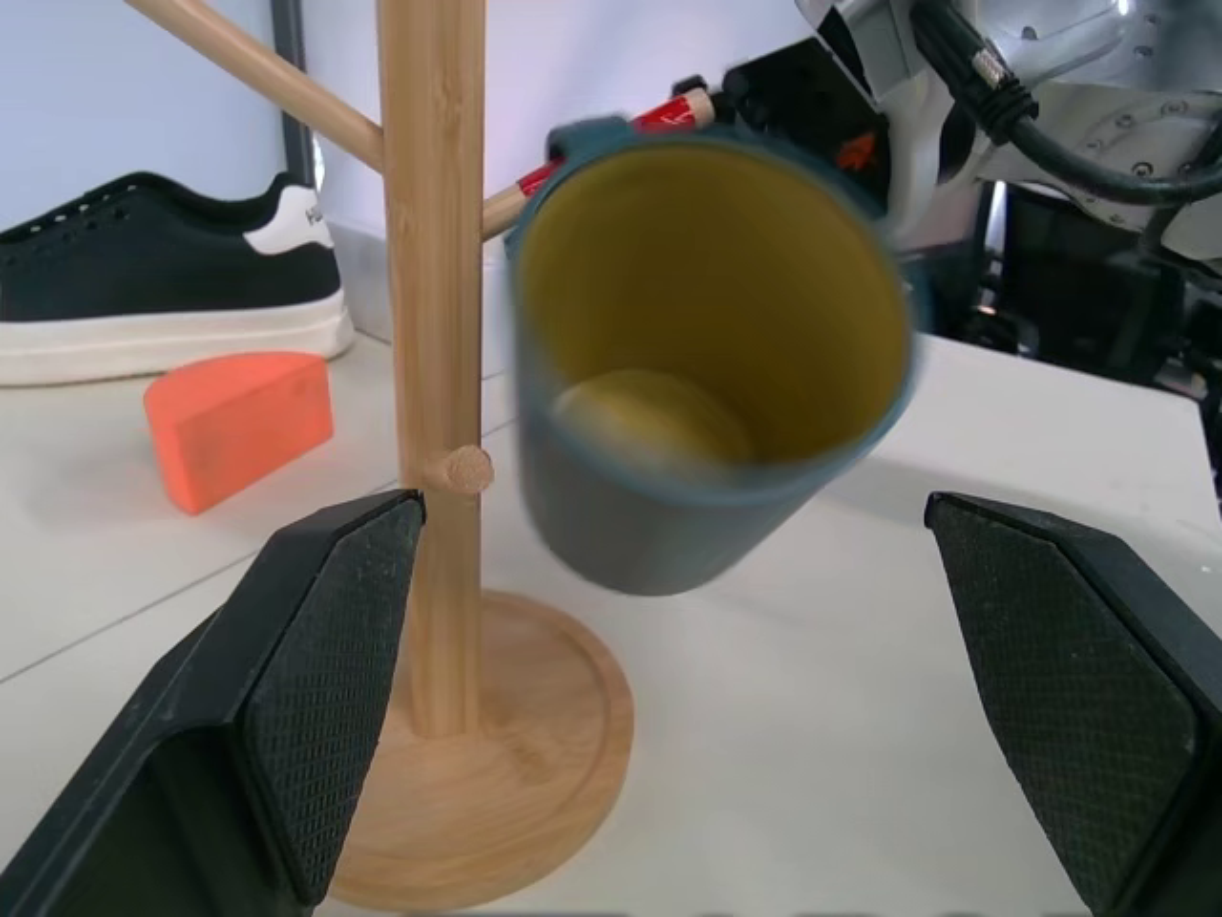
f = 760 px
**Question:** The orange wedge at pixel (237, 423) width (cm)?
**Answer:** about 6.4 centimetres

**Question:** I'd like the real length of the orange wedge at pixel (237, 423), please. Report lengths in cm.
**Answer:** about 9.3 centimetres

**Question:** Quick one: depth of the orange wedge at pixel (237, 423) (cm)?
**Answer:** about 36.1 centimetres

